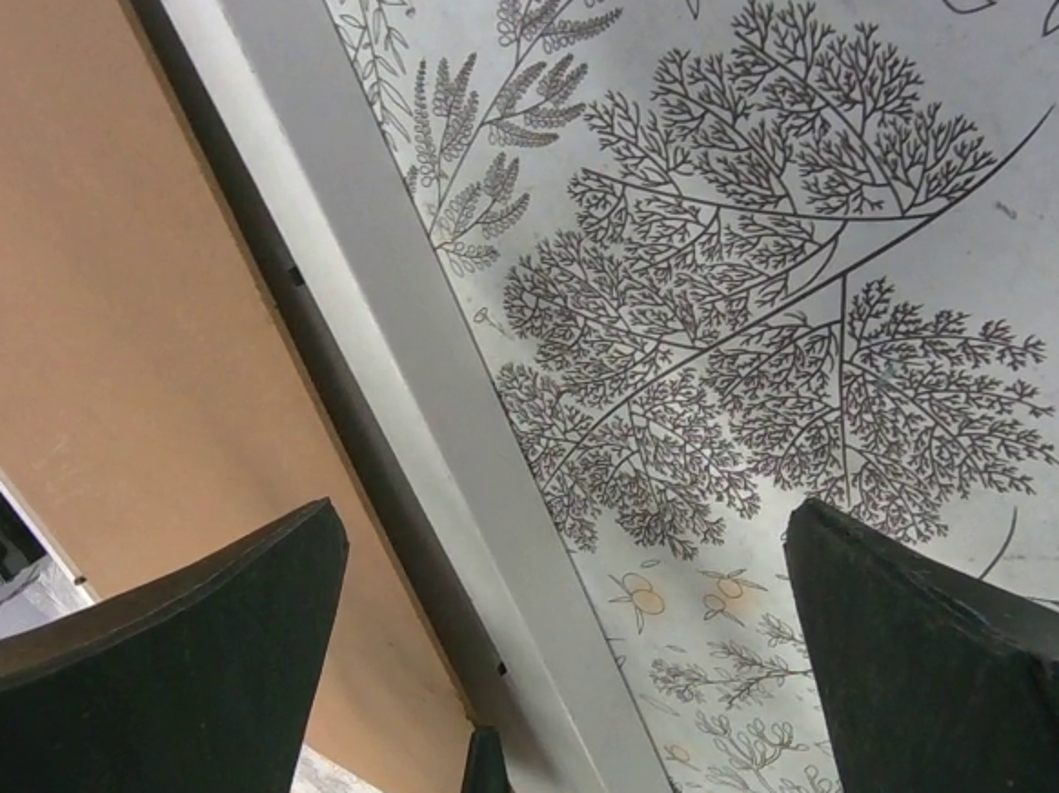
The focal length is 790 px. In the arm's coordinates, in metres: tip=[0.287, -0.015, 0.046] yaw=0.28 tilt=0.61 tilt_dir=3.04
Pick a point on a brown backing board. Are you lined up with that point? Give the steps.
Brown backing board: at (22, 217)
Where the gripper would land if it went straight down: (669, 400)
Gap right in the image ≈ -0.229 m
Gap up in the image ≈ 0.001 m
Image right, in the arm's axes = (cos(yaw), sin(yaw)) = (cos(0.28), sin(0.28)) = (0.961, 0.276)
Image up, in the arm's axes = (-sin(yaw), cos(yaw)) = (-0.276, 0.961)
Move = gap right × image right + gap up × image up = -0.229 × (0.961, 0.276) + 0.001 × (-0.276, 0.961) = (-0.220, -0.062) m
New position = tip + move = (0.287, -0.015) + (-0.220, -0.062) = (0.067, -0.077) m
Distance to move = √((-0.220)² + (-0.062)²) = 0.229 m
Lined up (within 0.02 m)? 0.229 ≥ 0.02, so no
